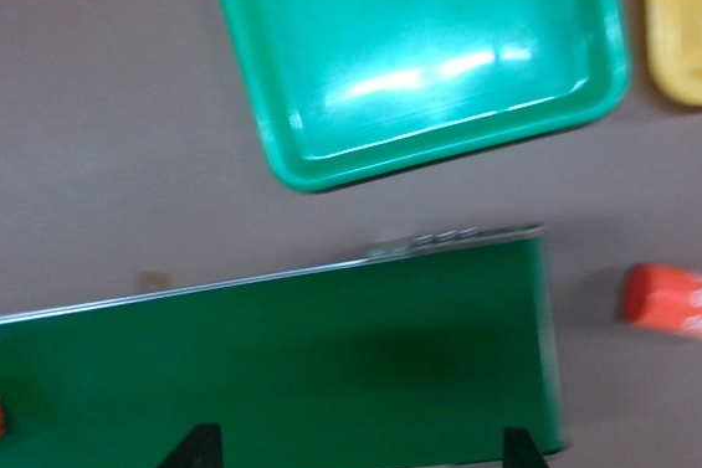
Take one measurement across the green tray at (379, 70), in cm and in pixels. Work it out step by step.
Actual size ≈ 25.9 cm
Edges: (245, 78), (626, 78)
Size in pixels = 626 − 245 = 381 px
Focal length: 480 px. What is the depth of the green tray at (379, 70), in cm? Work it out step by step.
Distance = focal length × actual size ÷ size in pixels = 480 × 25.9 ÷ 381 = 32.6 cm
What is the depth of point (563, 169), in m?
0.35
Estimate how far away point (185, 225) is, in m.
0.39
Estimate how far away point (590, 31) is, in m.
0.32
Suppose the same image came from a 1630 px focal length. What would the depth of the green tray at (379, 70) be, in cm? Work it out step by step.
Distance = focal length × actual size ÷ size in pixels = 1630 × 25.9 ÷ 381 = 110.8 cm
